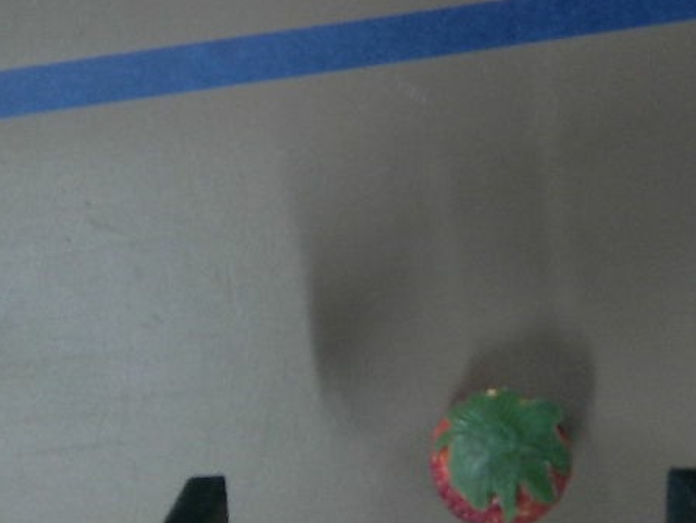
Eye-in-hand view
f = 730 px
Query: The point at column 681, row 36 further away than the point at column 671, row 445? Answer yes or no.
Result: No
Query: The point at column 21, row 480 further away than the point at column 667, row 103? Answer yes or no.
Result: Yes
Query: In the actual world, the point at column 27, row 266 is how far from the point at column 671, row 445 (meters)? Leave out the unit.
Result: 0.164
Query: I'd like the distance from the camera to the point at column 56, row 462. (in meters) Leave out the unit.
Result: 0.188
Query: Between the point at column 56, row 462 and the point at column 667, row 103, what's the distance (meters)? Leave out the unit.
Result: 0.171
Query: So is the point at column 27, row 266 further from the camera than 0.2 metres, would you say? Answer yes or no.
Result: No
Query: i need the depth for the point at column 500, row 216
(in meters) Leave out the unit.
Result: 0.168
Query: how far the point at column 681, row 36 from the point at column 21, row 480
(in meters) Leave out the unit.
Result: 0.191
